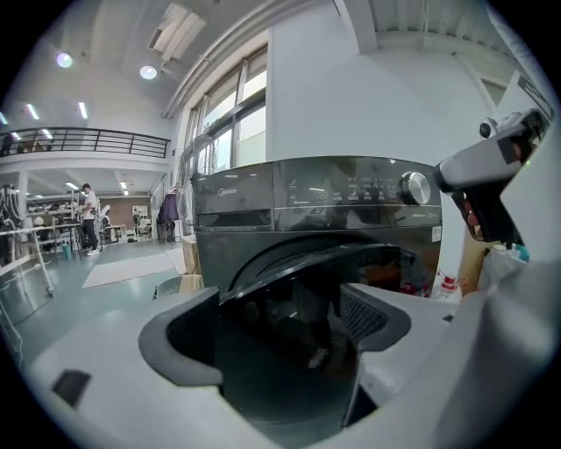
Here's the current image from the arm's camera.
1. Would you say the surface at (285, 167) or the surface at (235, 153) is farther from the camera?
the surface at (235, 153)
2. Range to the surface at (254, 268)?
268 mm
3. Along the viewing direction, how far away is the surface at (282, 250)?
250 mm
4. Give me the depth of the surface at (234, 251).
271 mm
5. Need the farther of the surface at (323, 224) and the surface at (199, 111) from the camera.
the surface at (199, 111)
